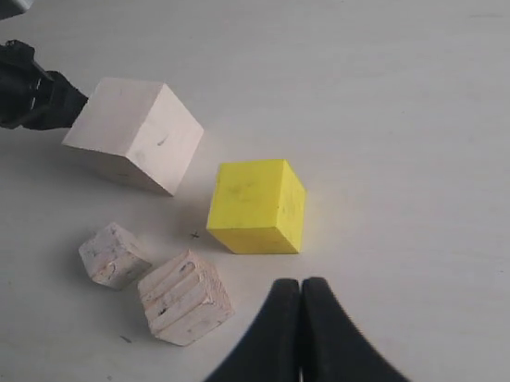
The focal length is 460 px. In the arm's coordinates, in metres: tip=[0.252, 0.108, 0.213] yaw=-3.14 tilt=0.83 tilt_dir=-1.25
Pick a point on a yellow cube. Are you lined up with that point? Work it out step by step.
Yellow cube: pixel (255, 217)
Where the gripper would land, going straight down: (397, 365)
Offset right in the image ≈ -0.092 m
Offset up in the image ≈ 0.100 m
Image right, in the arm's axes = (cos(yaw), sin(yaw)) = (cos(-3.14), sin(-3.14)) = (-1.000, -0.002)
Image up, in the arm's axes = (-sin(yaw), cos(yaw)) = (0.002, -1.000)
Move = offset right * image right + offset up * image up = -0.092 * (-1.000, -0.002) + 0.100 * (0.002, -1.000) = (0.092, -0.100) m
Goal = tip + move = (0.252, 0.108) + (0.092, -0.100) = (0.344, 0.008) m
Length of the move = sqrt(0.092^2 + (-0.100)^2) = 0.136 m
Lined up (within 0.02 m)? 0.136 >= 0.02, so no
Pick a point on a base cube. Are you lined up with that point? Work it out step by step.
Base cube: pixel (134, 133)
Where the gripper would land, going straight down: (397, 365)
Offset right in the image ≈ -0.196 m
Offset up in the image ≈ 0.177 m
Image right, in the arm's axes = (cos(yaw), sin(yaw)) = (cos(-3.14), sin(-3.14)) = (-1.000, -0.002)
Image up, in the arm's axes = (-sin(yaw), cos(yaw)) = (0.002, -1.000)
Move = offset right * image right + offset up * image up = -0.196 * (-1.000, -0.002) + 0.177 * (0.002, -1.000) = (0.196, -0.177) m
Goal = tip + move = (0.252, 0.108) + (0.196, -0.177) = (0.448, -0.069) m
Length of the move = sqrt(0.196^2 + (-0.177)^2) = 0.264 m
Lined up (within 0.02 m)? 0.264 >= 0.02, so no
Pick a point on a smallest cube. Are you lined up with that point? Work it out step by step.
Smallest cube: pixel (114, 259)
Where the gripper would land, going straight down: (397, 365)
Offset right in the image ≈ -0.230 m
Offset up in the image ≈ 0.083 m
Image right, in the arm's axes = (cos(yaw), sin(yaw)) = (cos(-3.14), sin(-3.14)) = (-1.000, -0.002)
Image up, in the arm's axes = (-sin(yaw), cos(yaw)) = (0.002, -1.000)
Move = offset right * image right + offset up * image up = -0.230 * (-1.000, -0.002) + 0.083 * (0.002, -1.000) = (0.230, -0.083) m
Goal = tip + move = (0.252, 0.108) + (0.230, -0.083) = (0.482, 0.025) m
Length of the move = sqrt(0.230^2 + (-0.083)^2) = 0.245 m
Lined up (within 0.02 m)? 0.245 >= 0.02, so no
